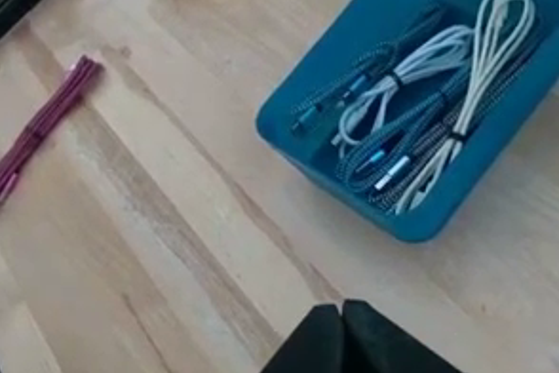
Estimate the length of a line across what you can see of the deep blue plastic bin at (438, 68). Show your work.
Real span ~ 13.3 cm
Opposite edges: (351, 0), (516, 129)
Span in pixels = sqrt((516 - 351)**2 + (129 - 0)**2) = 209 px
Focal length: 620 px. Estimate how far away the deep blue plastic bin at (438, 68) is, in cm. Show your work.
Depth = focal length * real span / span in pixels = 620 * 13.3 / 209 = 39.5 cm
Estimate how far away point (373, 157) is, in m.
0.40
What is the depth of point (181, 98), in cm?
51.8
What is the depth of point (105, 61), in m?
0.57
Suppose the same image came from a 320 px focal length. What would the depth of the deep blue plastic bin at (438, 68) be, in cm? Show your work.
Depth = focal length * real span / span in pixels = 320 * 13.3 / 209 = 20.4 cm
